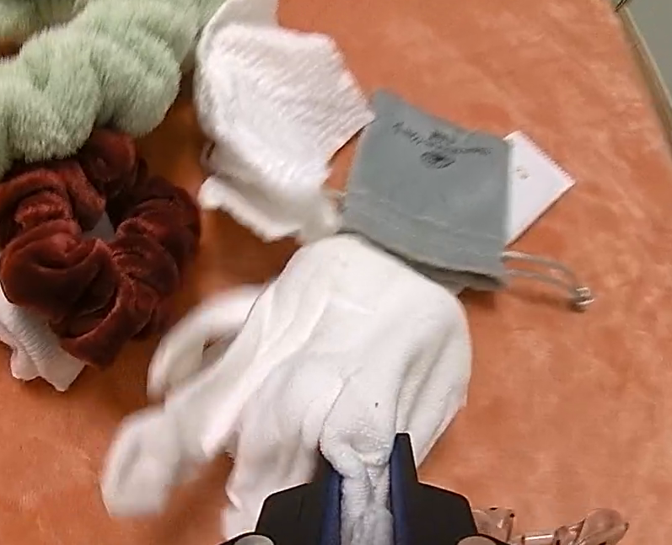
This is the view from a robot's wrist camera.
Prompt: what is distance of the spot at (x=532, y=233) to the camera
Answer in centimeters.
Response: Roughly 23.4 cm from the viewpoint.

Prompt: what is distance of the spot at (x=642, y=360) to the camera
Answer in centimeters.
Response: Roughly 22.2 cm from the viewpoint.

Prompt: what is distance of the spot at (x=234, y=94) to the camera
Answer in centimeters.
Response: Roughly 18.1 cm from the viewpoint.

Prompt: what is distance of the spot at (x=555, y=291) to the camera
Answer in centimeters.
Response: Roughly 22.2 cm from the viewpoint.

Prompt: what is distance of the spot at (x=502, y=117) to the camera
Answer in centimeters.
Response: Roughly 26.8 cm from the viewpoint.

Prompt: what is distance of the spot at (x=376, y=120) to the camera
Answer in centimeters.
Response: Roughly 23.2 cm from the viewpoint.

